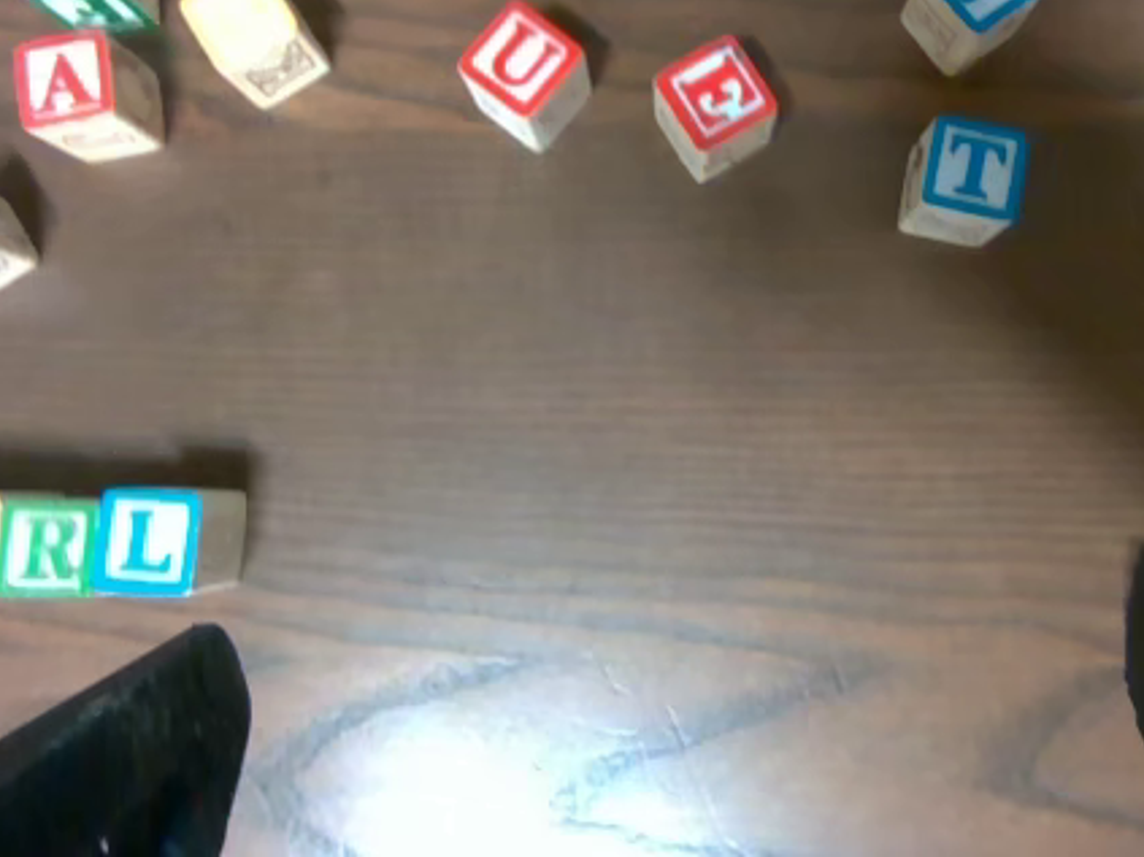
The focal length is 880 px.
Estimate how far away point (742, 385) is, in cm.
29.4
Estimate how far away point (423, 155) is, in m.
0.305
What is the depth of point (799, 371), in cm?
29.5
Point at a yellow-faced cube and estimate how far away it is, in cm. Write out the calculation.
Location: (260, 47)
Edge pixels: (213, 64), (293, 8)
Span in pixels = sqrt((293 - 213)^2 + (64 - 8)^2) = 98 px
True span ≈ 3.1 cm
Depth = focal length * true span / span in pixels = 880 * 3.1 / 98 = 27.8 cm
